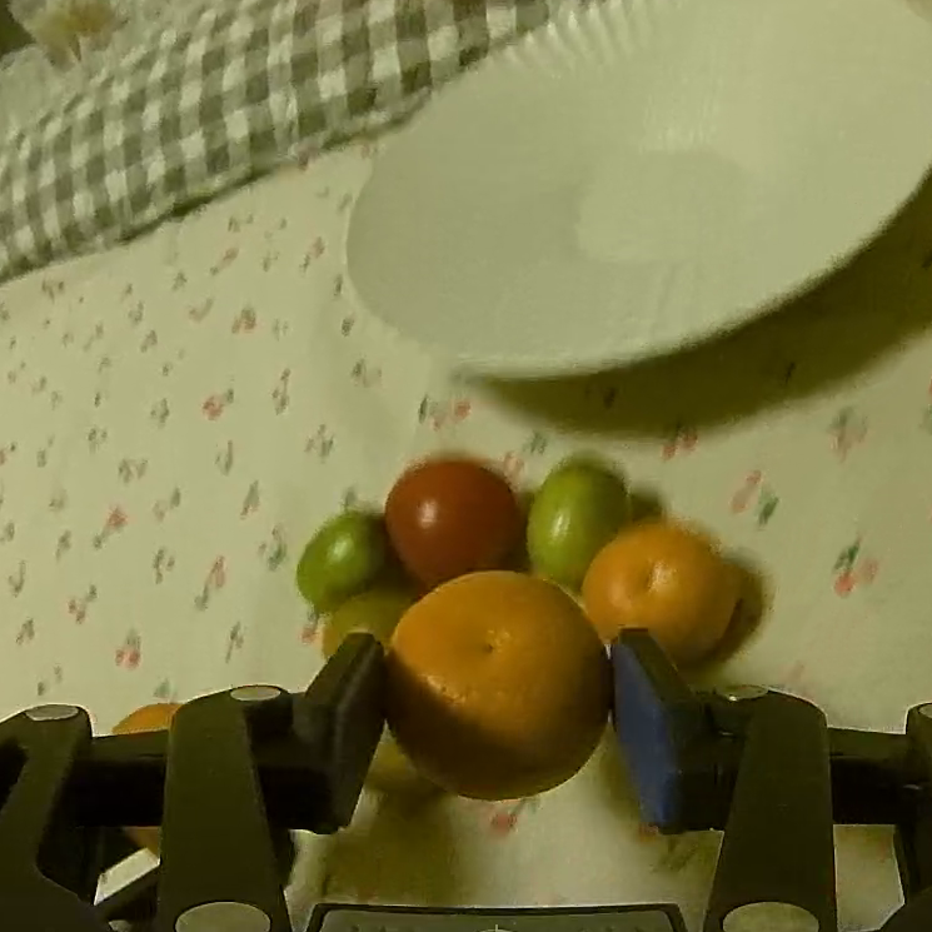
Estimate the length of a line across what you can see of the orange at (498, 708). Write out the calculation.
Physical span ≈ 3.4 cm
Edge pixels: (498, 571), (498, 798)
Span in pixels = 798 - 571 = 227 px
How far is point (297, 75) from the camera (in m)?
0.446
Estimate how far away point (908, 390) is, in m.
0.227
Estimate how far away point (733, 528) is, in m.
0.227
